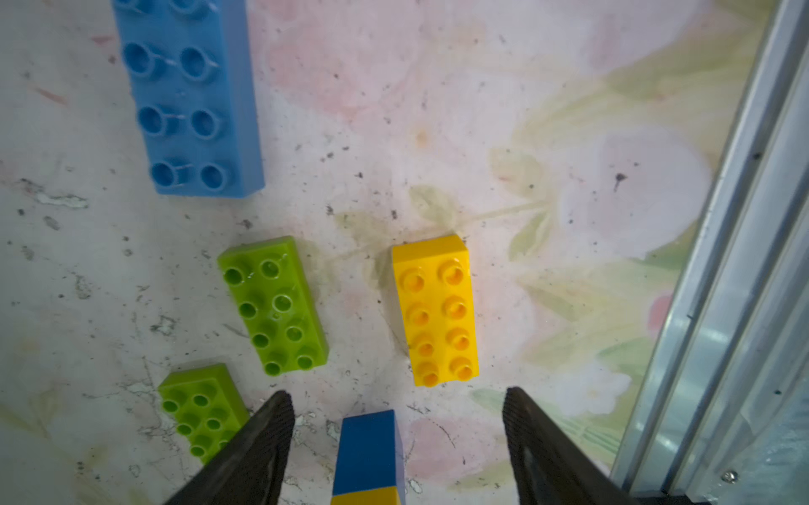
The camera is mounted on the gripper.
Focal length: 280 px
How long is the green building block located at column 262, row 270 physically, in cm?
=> ~6.4 cm.
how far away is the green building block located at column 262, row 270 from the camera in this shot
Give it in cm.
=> ~12.1 cm.
